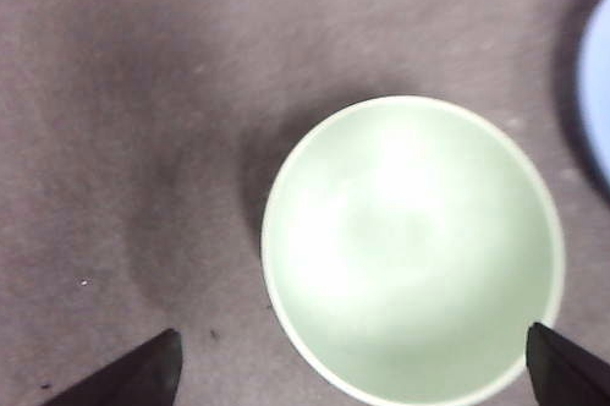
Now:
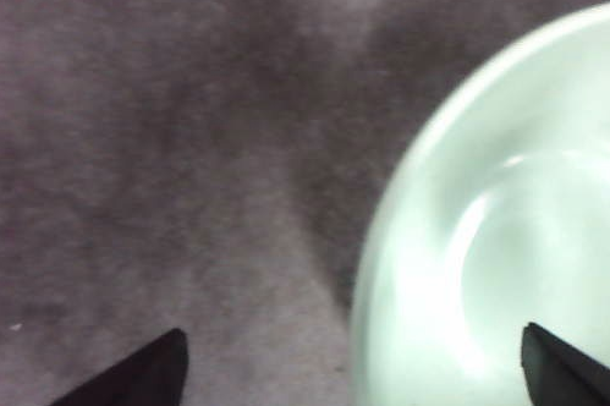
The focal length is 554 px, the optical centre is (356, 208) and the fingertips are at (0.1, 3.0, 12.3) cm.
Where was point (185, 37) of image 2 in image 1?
[182, 128]
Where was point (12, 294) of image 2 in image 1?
[83, 264]
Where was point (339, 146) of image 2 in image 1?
[264, 181]
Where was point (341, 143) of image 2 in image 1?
[265, 180]
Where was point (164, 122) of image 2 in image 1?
[169, 172]
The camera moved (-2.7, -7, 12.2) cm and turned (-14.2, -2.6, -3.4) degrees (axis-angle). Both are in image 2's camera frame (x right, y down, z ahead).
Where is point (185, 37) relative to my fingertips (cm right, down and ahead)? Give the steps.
Match in image 1: (182, 128)
Lens distortion: small
Without the rotation = (182, 128) rotated by (14.2, 2.6, 3.4) degrees = (207, -29)
Parallax in y = -29 − 37 = -66 px
Pixels from centre = -29 − 208 = -237 px
Depth = (focal length × move down − pixels from centre × move ahead) ÷ parallax = (554 × (-7) − (-237) × 12.2) ÷ (-66) = (-3878 − (-2891.4)) ÷ (-66) = -986.6 ÷ (-66) = 14.9 cm
Right of the camera = (x − centre x) × depth ÷ focal length = (185 − 356) × 14.9 ÷ 554 = -4.6 cm
Down from the camera = (y − centre y) × depth ÷ focal length = (37 − 208) × 14.9 ÷ 554 = -4.6 cm
Offset = (right, down, depth) − fingertips = (-4.6, -4.6, 14.9) − (0.1, 3.0, 12.3) = (-4.7, -7.6, 2.6) cm
Is that point where the fingertips would close? no
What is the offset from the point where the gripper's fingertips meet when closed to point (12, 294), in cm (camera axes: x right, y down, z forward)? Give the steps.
Match in image 1: (83, 264)
Lens distortion: small
Without the rotation = (83, 264) rotated by (14.2, 2.6, 3.4) degrees = (113, 111)
Parallax in y = 111 − 294 = -183 px
Pixels from centre = 111 − 208 = -97 px
Depth = (focal length × move down − pixels from centre × move ahead) ÷ parallax = (554 × (-7) − (-97) × 12.2) ÷ (-183) = (-3878 − (-1183.4)) ÷ (-183) = -2694.6 ÷ (-183) = 14.7 cm
Right of the camera = (x − centre x) × depth ÷ focal length = (12 − 356) × 14.7 ÷ 554 = -9.1 cm
Down from the camera = (y − centre y) × depth ÷ focal length = (294 − 208) × 14.7 ÷ 554 = 2.3 cm
Offset = (right, down, depth) − fingertips = (-9.1, 2.3, 14.7) − (0.1, 3.0, 12.3) = (-9.2, -0.7, 2.4) cm
Is that point where the fingertips would close? no
